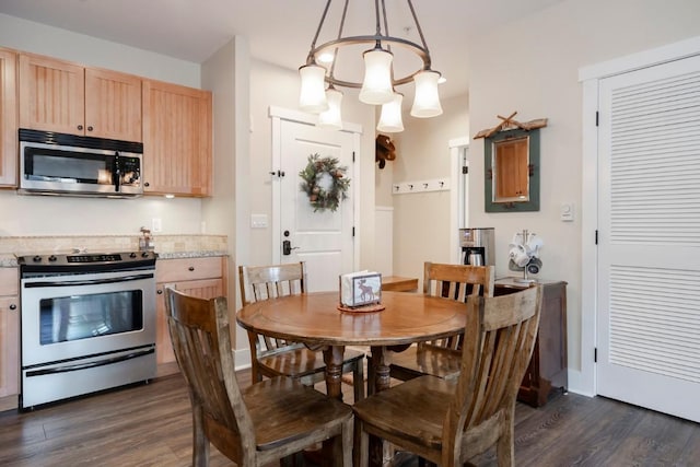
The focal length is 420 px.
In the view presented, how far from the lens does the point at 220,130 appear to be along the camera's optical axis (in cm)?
362

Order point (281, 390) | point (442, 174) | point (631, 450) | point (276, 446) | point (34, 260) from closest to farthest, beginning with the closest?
point (276, 446)
point (281, 390)
point (631, 450)
point (34, 260)
point (442, 174)

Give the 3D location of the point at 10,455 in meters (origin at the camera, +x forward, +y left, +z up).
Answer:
(2.06, 1.68, -1.10)

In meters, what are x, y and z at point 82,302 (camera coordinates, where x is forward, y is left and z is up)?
(2.80, 1.80, -0.46)

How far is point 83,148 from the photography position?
10.2 feet

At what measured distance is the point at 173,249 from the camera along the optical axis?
12.3ft

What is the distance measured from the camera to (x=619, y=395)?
262 cm

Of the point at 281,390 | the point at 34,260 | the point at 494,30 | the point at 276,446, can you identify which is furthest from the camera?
the point at 494,30

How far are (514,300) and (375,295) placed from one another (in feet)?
2.53

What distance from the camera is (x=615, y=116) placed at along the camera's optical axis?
2.62 m

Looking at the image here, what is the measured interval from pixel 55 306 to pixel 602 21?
156 inches

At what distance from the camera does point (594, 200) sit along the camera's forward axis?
2.70 meters

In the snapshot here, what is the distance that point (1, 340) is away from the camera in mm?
2537

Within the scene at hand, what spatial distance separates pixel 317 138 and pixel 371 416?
10.7 feet

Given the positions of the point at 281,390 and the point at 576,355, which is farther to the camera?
the point at 576,355

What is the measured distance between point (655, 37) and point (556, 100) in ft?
2.02

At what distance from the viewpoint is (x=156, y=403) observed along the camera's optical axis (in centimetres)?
271

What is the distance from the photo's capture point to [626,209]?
8.48 ft

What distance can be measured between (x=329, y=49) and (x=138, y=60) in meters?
2.57

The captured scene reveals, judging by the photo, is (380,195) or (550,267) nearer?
(550,267)

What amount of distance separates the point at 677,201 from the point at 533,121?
1.02m

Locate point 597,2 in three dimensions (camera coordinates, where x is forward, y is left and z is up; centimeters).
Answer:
(268, -159, 148)
